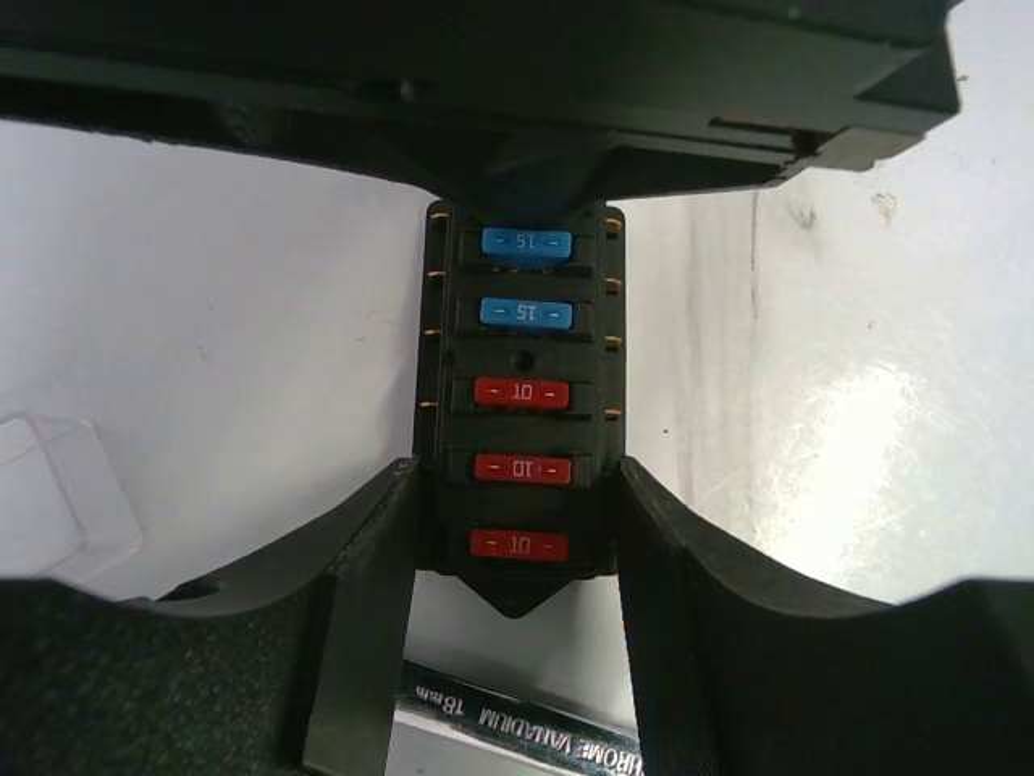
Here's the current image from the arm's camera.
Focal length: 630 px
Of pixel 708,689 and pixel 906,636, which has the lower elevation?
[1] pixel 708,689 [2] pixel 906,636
1
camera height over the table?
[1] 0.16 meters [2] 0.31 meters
1
